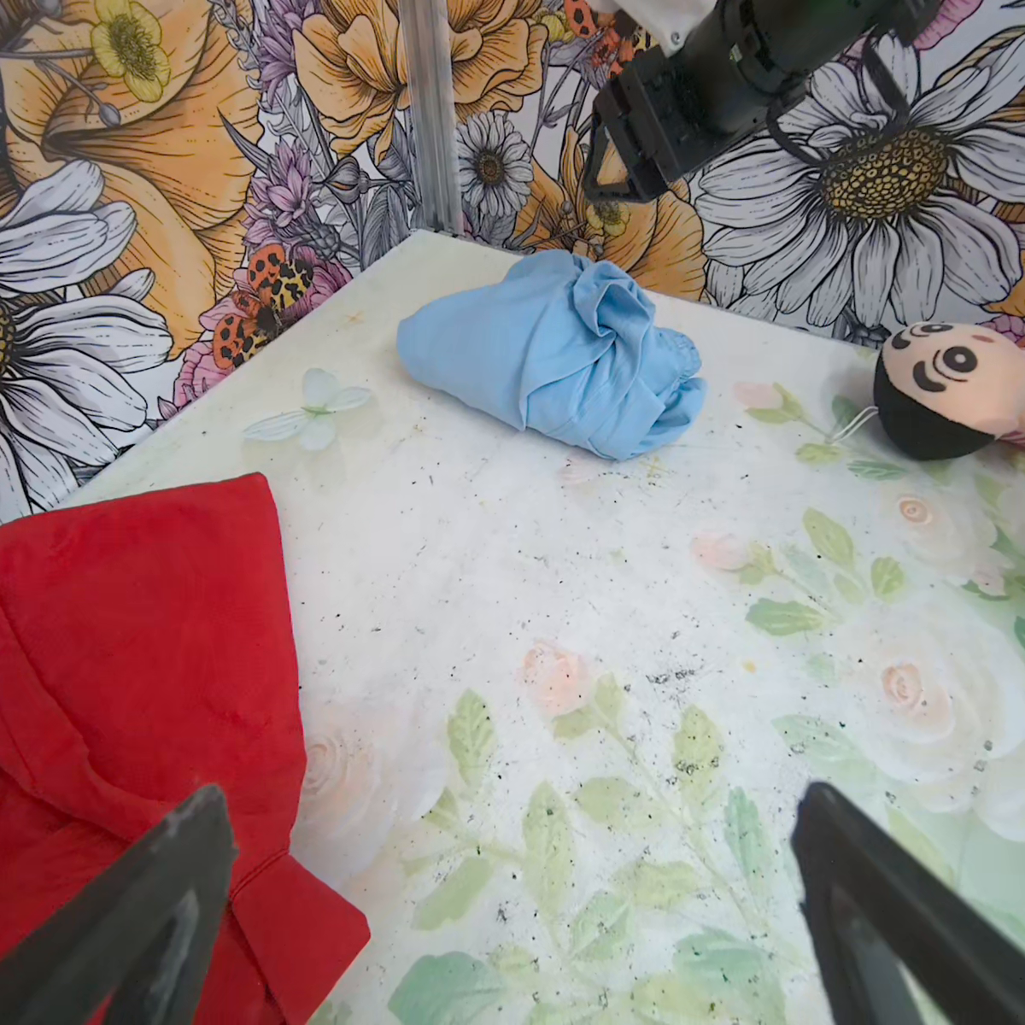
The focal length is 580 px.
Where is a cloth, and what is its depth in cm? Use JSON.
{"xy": [550, 347], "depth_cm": 48.0}
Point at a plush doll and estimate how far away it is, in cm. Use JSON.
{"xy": [966, 389], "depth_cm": 43.6}
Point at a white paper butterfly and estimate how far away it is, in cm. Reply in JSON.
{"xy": [306, 424], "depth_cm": 53.3}
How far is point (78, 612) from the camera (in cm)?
37.7
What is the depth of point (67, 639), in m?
0.361
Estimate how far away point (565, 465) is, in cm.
49.5
